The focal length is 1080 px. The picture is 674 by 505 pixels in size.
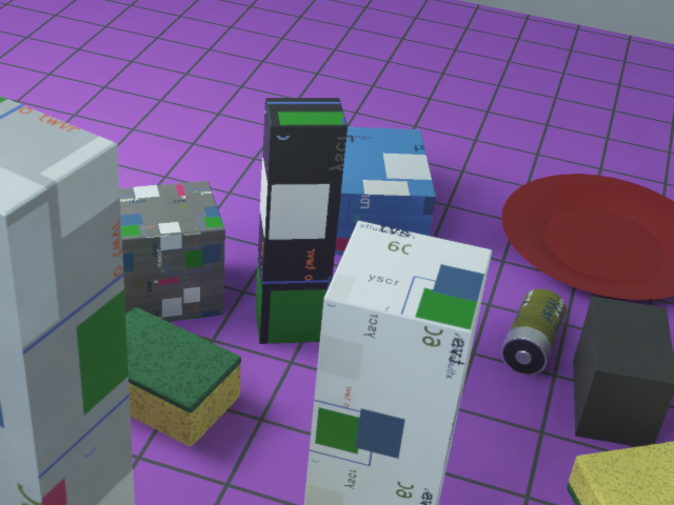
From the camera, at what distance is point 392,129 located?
89.7 cm

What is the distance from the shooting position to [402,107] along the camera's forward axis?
1.051m

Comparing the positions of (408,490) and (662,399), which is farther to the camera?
(662,399)

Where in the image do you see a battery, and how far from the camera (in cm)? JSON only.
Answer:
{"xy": [534, 331], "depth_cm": 74.7}

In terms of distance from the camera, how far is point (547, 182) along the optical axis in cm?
93.6

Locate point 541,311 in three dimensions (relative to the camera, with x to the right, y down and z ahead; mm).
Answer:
(145, 42, 765)

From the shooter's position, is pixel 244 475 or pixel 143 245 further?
pixel 143 245

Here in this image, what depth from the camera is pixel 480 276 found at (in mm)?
508

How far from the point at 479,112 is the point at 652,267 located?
267mm

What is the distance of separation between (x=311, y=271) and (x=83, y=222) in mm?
348

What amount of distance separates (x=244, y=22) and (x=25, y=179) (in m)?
0.838

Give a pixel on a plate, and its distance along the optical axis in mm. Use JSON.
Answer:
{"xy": [595, 234], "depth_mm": 899}

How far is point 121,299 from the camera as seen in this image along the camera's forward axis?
43.2 cm

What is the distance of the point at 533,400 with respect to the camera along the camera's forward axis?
74.0cm

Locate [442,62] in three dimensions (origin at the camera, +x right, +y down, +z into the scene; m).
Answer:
(0.111, -0.200, 1.135)

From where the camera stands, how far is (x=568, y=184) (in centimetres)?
93.9

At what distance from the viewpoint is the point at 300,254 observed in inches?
28.27

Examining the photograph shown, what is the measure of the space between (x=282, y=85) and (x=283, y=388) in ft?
1.393

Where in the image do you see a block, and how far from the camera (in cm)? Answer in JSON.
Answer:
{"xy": [622, 372], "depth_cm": 67.9}

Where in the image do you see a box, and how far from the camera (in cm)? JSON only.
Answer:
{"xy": [298, 215], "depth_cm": 69.8}

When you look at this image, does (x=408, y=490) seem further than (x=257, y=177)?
No
